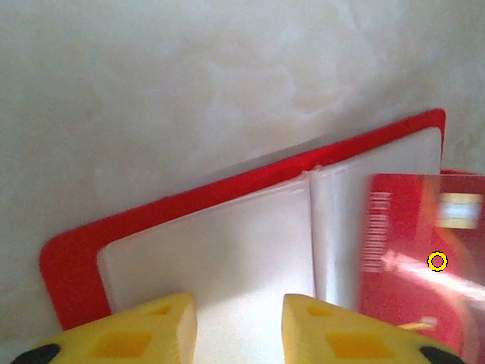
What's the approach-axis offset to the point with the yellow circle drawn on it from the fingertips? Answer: 16 millimeters.
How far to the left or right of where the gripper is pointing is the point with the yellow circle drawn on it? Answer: Right by 61 millimeters.
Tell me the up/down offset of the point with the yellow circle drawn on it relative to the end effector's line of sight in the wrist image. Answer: Up by 4 millimeters.
